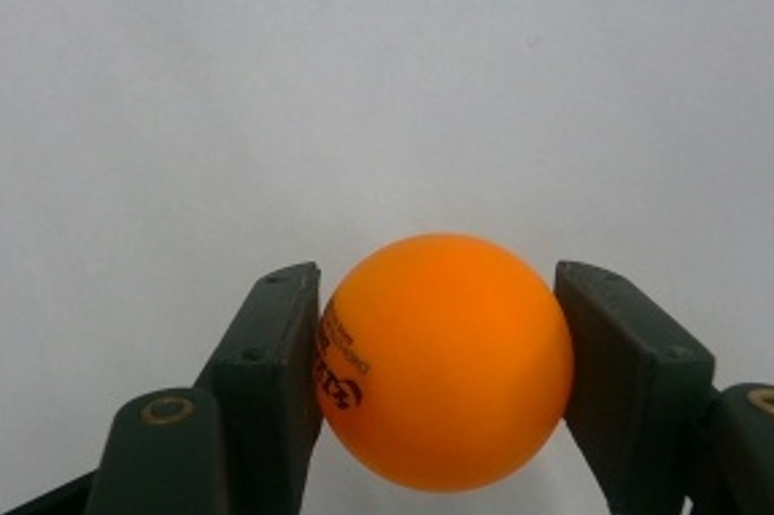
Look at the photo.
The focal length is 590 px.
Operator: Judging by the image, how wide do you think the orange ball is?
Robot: 41 mm
